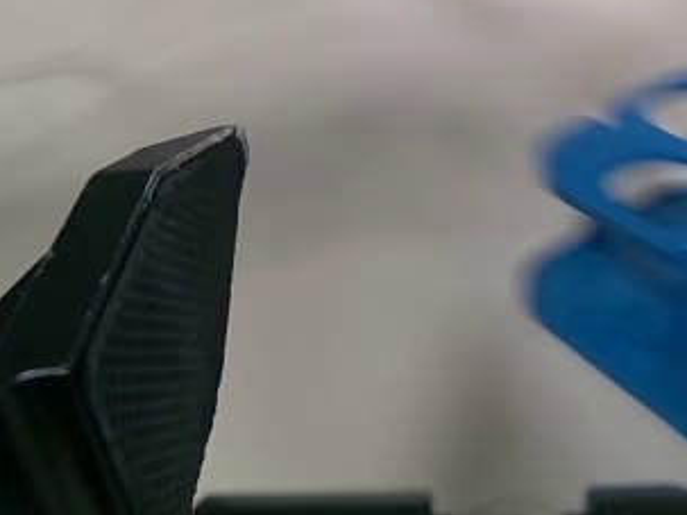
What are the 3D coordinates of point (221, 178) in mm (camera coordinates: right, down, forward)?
(-13, -9, 97)

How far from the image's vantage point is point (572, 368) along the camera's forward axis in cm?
20.4

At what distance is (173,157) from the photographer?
87 millimetres

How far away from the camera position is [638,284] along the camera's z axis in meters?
0.201

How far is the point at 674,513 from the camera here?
0.052 meters

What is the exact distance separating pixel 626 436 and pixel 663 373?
0.015 metres

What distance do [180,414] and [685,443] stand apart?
0.455 ft

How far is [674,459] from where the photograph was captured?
0.600 feet

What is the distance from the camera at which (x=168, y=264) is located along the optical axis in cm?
7.9

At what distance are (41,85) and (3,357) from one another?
0.904 ft

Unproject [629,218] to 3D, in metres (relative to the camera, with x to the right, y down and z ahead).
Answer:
(0.058, -0.008, 0.178)

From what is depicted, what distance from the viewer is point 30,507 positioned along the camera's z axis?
6.6 centimetres

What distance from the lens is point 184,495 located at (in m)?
0.081

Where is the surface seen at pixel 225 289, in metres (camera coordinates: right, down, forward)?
(-0.012, 0.003, 0.096)

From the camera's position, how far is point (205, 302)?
8.8cm
